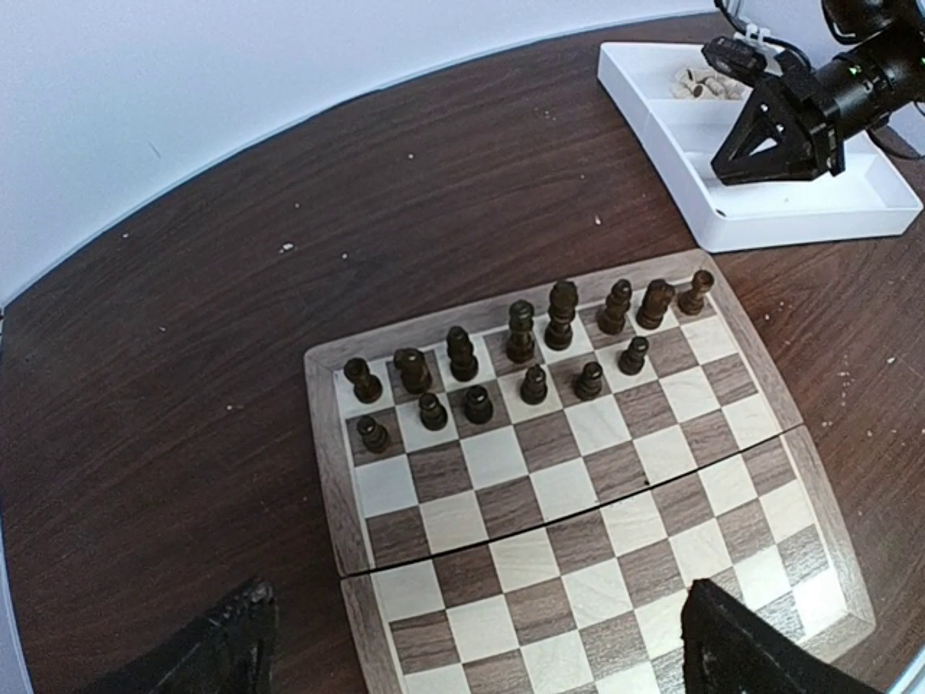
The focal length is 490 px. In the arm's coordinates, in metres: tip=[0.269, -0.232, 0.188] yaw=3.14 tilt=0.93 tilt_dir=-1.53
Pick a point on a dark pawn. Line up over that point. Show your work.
Dark pawn: pixel (367, 386)
Spot straight below the gripper: (498, 610)
Error right in the picture ≈ -0.072 m
Error up in the picture ≈ 0.120 m
Picture right, in the arm's axes = (cos(yaw), sin(yaw)) = (cos(3.14), sin(3.14)) = (-1.000, 0.002)
Picture up, in the arm's axes = (-sin(yaw), cos(yaw)) = (-0.002, -1.000)
Move = error right × picture right + error up × picture up = -0.072 × (-1.000, 0.002) + 0.120 × (-0.002, -1.000) = (0.072, -0.120) m
Target = tip + move = (0.269, -0.232) + (0.072, -0.120) = (0.341, -0.352) m
Distance to move = √(0.072² + (-0.120)²) = 0.140 m
Already lined up (within 0.02 m)? 0.140 ≥ 0.02, so no
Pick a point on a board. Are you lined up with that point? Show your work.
Board: pixel (685, 437)
Spot straight below the gripper: (498, 610)
Error right in the picture ≈ 0.109 m
Error up in the picture ≈ 0.088 m
Picture right, in the arm's axes = (cos(yaw), sin(yaw)) = (cos(3.14), sin(3.14)) = (-1.000, 0.002)
Picture up, in the arm's axes = (-sin(yaw), cos(yaw)) = (-0.002, -1.000)
Move = error right × picture right + error up × picture up = 0.109 × (-1.000, 0.002) + 0.088 × (-0.002, -1.000) = (-0.109, -0.088) m
Target = tip + move = (0.269, -0.232) + (-0.109, -0.088) = (0.160, -0.320) m
Distance to move = √((-0.109)² + (-0.088)²) = 0.140 m
Lined up (within 0.02 m)? 0.140 ≥ 0.02, so no
